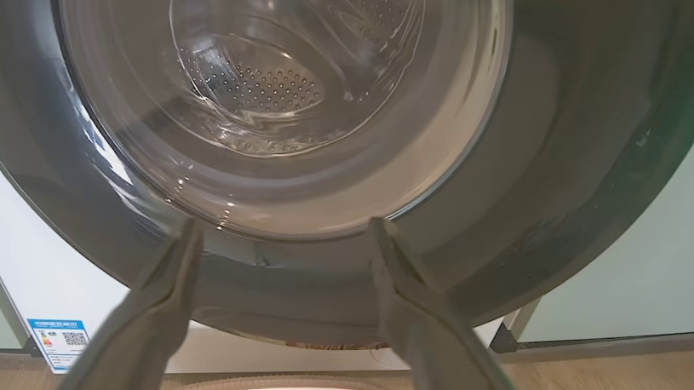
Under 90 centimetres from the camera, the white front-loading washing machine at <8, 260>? yes
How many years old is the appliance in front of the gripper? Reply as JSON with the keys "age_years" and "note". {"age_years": null, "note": "The photo doesn't show how old the appliance is, so I can't tell."}
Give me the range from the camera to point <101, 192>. approx. 35.7 centimetres
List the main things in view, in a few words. Washing machine, round glass door, energy label, gripper fingers, floor
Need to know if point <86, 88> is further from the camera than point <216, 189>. no
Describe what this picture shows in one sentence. Two gripper fingers reach toward the closed round glass door of a white front-loading washing machine with a blue-and-white label near its bottom left.
